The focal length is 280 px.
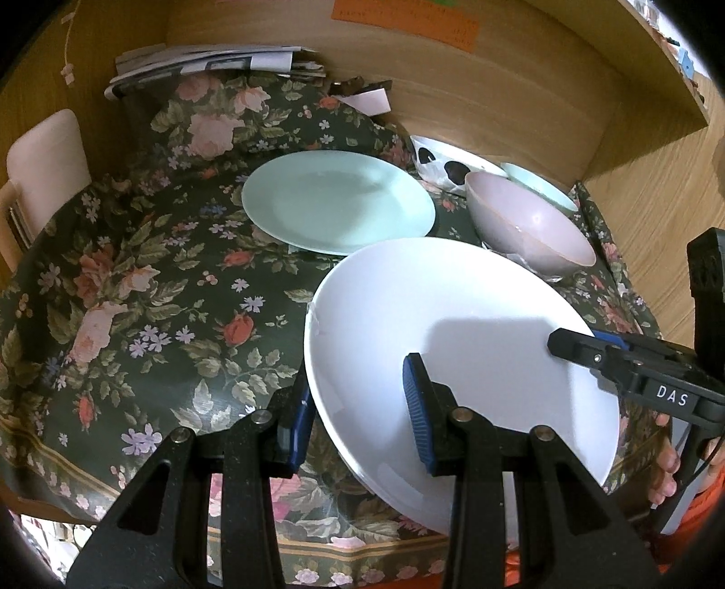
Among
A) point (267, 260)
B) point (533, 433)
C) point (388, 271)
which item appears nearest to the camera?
point (533, 433)

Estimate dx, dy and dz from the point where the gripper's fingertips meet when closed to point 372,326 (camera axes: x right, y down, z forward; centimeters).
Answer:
(0.5, -1.7, 0.8)

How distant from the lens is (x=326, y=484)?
107mm

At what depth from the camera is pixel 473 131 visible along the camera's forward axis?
1.203 ft

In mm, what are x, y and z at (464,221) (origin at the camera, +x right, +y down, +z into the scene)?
(111, -77, 284)

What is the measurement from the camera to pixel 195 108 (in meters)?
0.194

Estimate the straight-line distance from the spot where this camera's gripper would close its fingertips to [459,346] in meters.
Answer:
0.059

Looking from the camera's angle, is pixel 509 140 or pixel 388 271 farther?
pixel 509 140

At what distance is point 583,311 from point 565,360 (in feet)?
0.367

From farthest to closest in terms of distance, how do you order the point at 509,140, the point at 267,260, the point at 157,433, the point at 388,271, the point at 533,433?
1. the point at 509,140
2. the point at 267,260
3. the point at 388,271
4. the point at 157,433
5. the point at 533,433

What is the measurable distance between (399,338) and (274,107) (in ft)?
0.819

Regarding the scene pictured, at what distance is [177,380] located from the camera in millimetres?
119

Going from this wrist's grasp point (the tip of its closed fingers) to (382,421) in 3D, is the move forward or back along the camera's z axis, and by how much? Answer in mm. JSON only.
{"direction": "back", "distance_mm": 29}

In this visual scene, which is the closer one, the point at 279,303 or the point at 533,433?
the point at 533,433

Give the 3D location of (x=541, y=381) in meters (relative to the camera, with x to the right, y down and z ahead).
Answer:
(0.110, 0.056, 0.139)

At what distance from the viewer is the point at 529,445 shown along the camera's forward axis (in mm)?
62

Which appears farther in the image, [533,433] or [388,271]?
[388,271]

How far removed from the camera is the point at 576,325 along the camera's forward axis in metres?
0.158

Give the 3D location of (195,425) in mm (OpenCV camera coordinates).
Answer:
(-84, 67, 109)

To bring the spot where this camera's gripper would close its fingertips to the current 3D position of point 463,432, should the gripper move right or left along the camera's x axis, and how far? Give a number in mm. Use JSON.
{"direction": "right", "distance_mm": 29}

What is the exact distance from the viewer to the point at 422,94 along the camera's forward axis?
32.6 cm

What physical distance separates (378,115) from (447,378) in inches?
12.63

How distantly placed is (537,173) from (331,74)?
395mm

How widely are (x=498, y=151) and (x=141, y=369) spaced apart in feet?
1.739

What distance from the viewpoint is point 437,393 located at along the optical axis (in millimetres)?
91

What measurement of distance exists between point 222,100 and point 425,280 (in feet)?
0.836

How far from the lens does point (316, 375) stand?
0.327 ft
